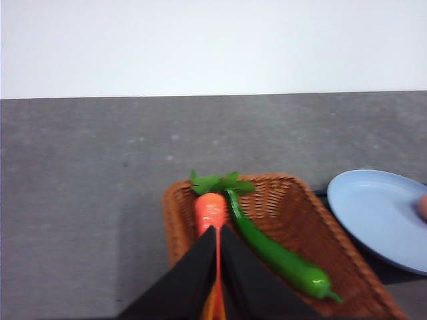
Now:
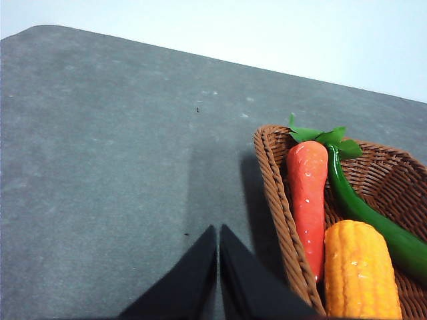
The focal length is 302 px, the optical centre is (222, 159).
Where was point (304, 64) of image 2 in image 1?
[224, 83]
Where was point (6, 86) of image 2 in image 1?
out of view
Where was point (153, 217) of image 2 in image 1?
[88, 292]
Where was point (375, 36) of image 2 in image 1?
[280, 47]
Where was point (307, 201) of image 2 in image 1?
hidden
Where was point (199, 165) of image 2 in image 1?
[127, 226]
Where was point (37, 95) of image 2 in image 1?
out of view
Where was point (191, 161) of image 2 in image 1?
[120, 224]
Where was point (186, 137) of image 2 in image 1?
[115, 199]
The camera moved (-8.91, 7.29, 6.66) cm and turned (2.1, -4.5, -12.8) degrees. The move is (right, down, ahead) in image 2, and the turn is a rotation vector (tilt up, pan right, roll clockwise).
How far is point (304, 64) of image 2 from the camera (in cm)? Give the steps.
Same point in image 1: (224, 83)
Lens distortion: small
With the camera's turn undone = (224, 83) rotated by (-2.1, 4.5, 12.8) degrees = (263, 99)
Parallax in x = 263 - 304 = -41 px
Pixels from centre = 263 - 222 = 41 px
Depth = (focal length * move right - pixels from centre * move ahead) / parallax = (302 * (-8.91) - 41 * 6.66) / (-41) = (-2690.82 - 273.06) / (-41) = -2963.88 / (-41) = 72.3 cm
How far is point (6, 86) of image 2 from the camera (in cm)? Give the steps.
Same point in image 1: out of view, so can't triangulate
Depth by eye: about 40.3 cm
